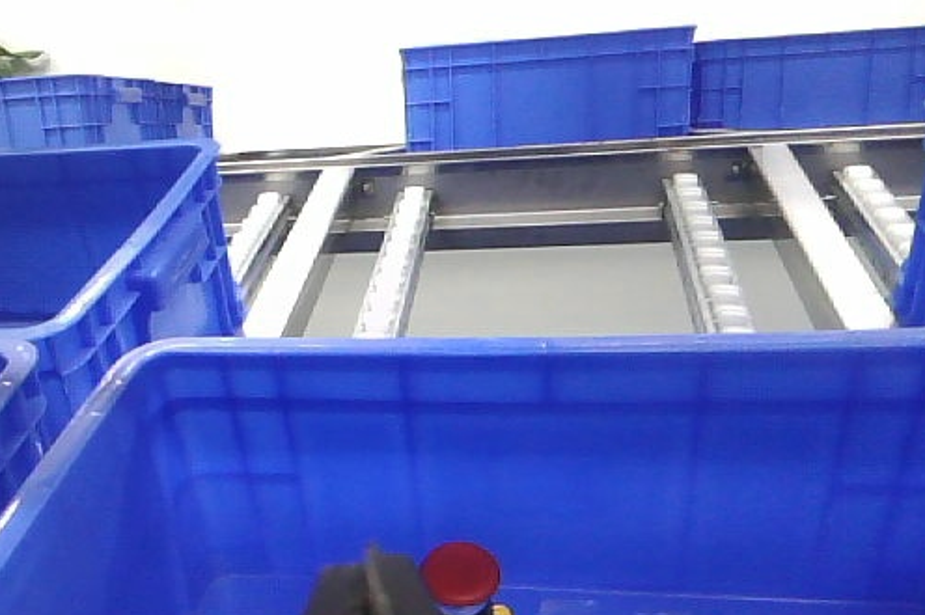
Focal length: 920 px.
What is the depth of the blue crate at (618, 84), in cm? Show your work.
Physical size ≈ 41.7 cm
Edge pixels: (406, 100), (689, 80)
Size in the image = sqrt((689 - 406)^2 + (100 - 80)^2) = 284 px
Depth = focal length * physical size / size in the image = 920 * 41.7 / 284 = 135.1 cm
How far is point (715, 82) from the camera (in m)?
1.66
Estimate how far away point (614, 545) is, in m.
0.49
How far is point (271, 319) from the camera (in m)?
0.80
